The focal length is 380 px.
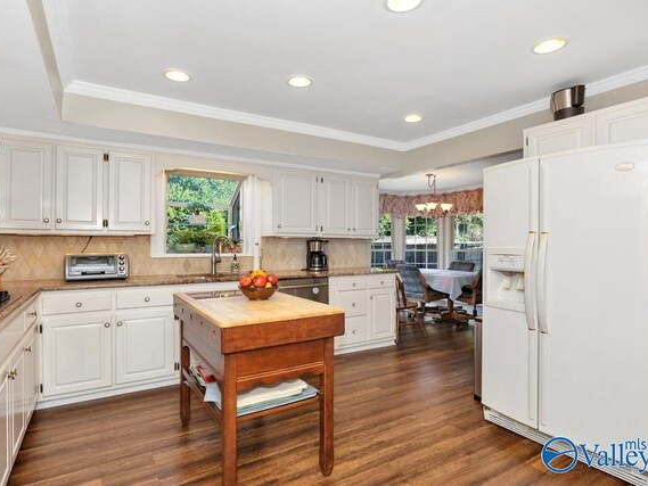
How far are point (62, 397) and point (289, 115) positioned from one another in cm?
309

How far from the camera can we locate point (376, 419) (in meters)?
2.79

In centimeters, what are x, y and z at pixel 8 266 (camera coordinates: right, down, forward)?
(-265, 20, 314)

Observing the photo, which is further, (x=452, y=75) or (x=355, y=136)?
(x=355, y=136)

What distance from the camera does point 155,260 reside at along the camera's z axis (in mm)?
3842

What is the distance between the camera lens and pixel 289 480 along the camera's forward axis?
2.05m

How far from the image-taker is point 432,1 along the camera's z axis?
78.9 inches

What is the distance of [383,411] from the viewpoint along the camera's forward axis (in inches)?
115

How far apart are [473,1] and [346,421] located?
8.91 feet

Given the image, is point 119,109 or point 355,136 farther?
point 355,136

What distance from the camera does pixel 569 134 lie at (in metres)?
2.84

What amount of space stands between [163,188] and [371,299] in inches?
104

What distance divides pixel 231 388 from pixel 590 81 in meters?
3.33

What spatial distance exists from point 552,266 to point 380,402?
165 cm

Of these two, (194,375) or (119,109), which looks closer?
(194,375)

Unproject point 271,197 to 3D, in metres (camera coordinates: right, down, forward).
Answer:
(-0.59, -0.51, 4.30)

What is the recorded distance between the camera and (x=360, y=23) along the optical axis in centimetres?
219

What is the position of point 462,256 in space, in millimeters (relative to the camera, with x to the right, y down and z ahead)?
(2934, 290, 8148)

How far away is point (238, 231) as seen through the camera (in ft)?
14.7

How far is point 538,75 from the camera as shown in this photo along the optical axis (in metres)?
2.87

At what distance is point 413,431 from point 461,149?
9.44ft

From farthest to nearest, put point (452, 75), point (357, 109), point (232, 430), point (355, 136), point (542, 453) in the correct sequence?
point (355, 136) → point (357, 109) → point (452, 75) → point (542, 453) → point (232, 430)

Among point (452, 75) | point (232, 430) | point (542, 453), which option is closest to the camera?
point (232, 430)
